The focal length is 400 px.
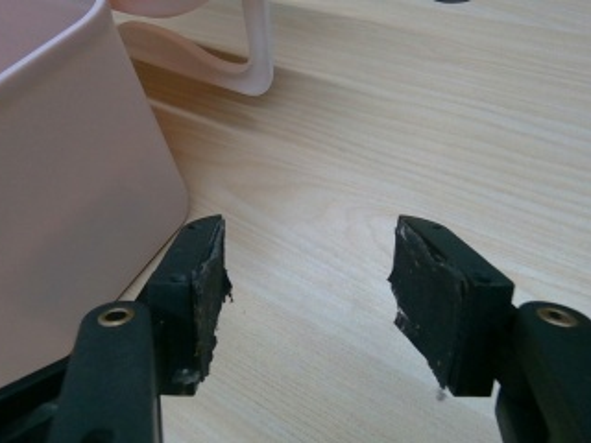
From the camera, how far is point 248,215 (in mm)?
238

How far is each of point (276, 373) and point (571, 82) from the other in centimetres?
27.0

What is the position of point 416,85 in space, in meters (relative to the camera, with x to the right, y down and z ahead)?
(0.085, -0.096, 0.289)

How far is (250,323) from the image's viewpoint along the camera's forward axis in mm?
200

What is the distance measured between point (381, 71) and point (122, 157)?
0.682 ft

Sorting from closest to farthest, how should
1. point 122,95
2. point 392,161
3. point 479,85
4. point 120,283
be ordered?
point 122,95
point 120,283
point 392,161
point 479,85

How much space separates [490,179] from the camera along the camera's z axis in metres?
0.238

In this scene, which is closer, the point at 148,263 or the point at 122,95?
the point at 122,95

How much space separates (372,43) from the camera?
12.68 inches

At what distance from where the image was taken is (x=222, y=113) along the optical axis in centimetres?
29.0

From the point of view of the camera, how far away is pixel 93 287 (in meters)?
0.188

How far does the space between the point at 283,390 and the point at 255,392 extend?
0.013 meters

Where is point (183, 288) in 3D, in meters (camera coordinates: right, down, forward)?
(-0.020, 0.012, 0.070)

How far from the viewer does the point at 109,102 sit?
154 millimetres

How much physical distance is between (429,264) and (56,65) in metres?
0.131

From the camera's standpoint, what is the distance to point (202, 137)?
0.910 ft

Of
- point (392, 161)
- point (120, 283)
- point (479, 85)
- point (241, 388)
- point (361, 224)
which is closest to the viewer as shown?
point (241, 388)

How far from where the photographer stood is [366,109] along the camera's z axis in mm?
279

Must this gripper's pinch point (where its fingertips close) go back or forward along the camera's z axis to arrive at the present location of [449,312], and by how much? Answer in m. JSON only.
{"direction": "back", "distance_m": 0.036}

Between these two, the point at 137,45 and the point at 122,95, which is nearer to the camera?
the point at 122,95

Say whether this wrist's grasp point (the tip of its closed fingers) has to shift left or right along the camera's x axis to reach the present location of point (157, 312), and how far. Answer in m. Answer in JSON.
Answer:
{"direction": "left", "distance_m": 0.028}

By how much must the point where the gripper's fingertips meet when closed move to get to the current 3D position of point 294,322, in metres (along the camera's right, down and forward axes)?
(-0.004, 0.043, 0.087)

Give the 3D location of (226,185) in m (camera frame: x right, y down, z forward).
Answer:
(-0.044, -0.023, 0.252)

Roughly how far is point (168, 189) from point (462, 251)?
0.164m

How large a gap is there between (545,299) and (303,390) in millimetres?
123

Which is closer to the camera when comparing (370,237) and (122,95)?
(122,95)

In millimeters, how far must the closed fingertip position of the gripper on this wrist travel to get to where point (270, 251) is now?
112
